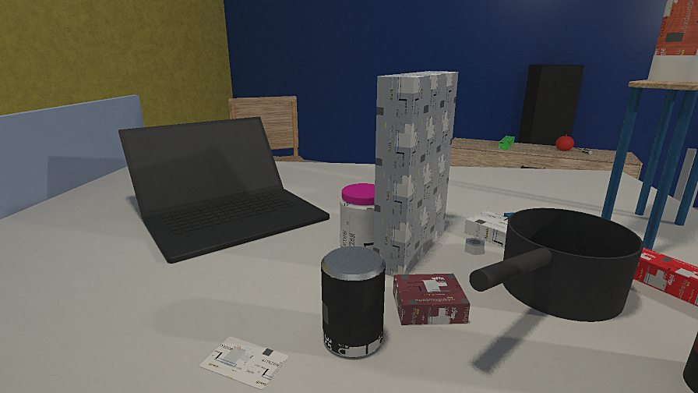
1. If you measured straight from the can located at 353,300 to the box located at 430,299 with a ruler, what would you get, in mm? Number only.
133
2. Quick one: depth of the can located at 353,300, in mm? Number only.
425
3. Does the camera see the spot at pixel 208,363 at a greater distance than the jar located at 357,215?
no
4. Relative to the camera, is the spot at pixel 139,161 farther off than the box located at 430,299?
yes
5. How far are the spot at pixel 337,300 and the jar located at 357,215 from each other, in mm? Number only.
247
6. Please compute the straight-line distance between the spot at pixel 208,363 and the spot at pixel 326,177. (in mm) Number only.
726
